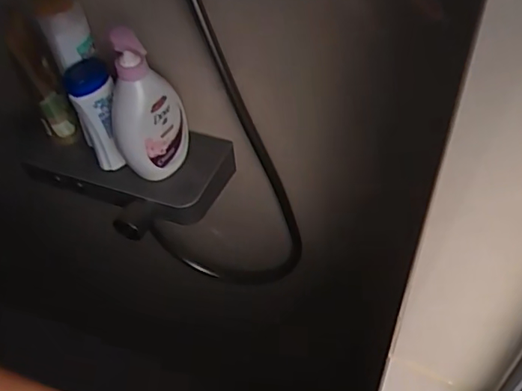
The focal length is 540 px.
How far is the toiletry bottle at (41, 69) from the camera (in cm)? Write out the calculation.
Endpoints: (10, 15), (70, 142)
Actual size ≈ 19.1 cm
Size in pixels = √((70 - 10)² + (142 - 15)²) = 140 px
Distance from the camera = focal length · actual size / size in pixels = 540 · 19.1 / 140 = 73.7 cm
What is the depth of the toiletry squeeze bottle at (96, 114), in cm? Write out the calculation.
Endpoints: (78, 62), (124, 167)
Actual size ≈ 15.1 cm
Size in pixels = √((124 - 78)² + (167 - 62)²) = 115 px
Distance from the camera = focal length · actual size / size in pixels = 540 · 15.1 / 115 = 70.9 cm
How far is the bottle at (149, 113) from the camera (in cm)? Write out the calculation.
Endpoints: (127, 27), (155, 181)
Actual size ≈ 19.9 cm
Size in pixels = √((155 - 127)² + (181 - 27)²) = 157 px
Distance from the camera = focal length · actual size / size in pixels = 540 · 19.9 / 157 = 68.4 cm
